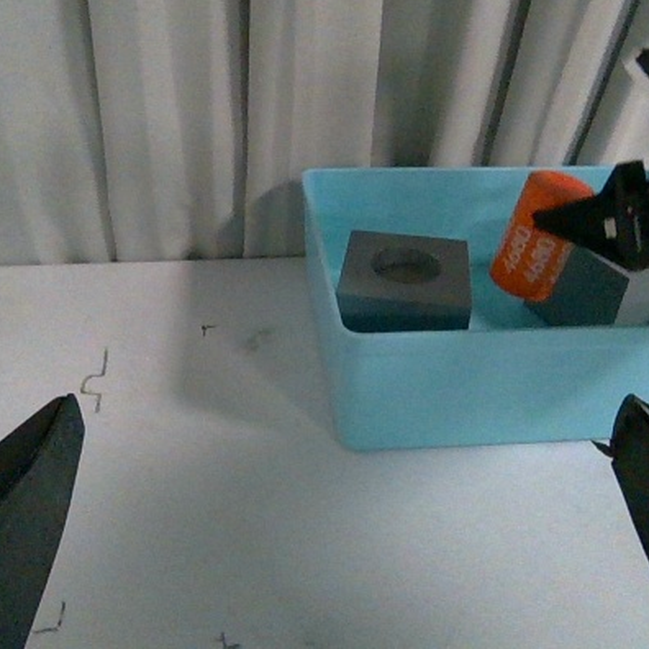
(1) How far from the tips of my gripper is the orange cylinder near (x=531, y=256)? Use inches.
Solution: My estimate: 16.0 in.
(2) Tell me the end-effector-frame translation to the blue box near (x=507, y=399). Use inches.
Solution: Measured from the fingertips in gripper coordinates, the blue box near (x=507, y=399) lies 5.4 in right, 8.2 in down and 9.3 in forward.
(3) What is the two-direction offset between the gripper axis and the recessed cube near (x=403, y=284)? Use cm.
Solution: The sideways and vertical offset from the gripper's axis to the recessed cube near (x=403, y=284) is 8.1 cm right and 17.0 cm down.
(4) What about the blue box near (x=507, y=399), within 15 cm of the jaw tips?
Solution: No
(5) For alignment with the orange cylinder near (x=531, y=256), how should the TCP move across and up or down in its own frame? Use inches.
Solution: It's 6.9 in right and 6.3 in down in the gripper's frame.
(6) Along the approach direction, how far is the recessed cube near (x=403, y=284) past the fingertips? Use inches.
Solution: 12.2 in along the approach axis.
